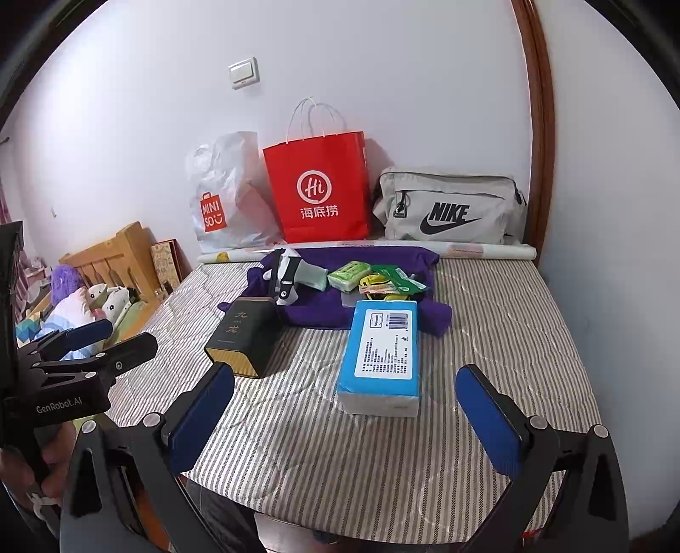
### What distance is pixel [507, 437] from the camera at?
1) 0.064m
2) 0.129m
1

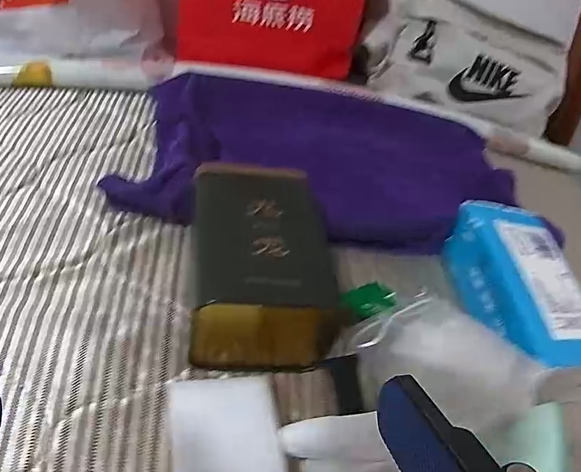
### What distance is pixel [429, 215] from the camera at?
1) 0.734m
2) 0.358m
2

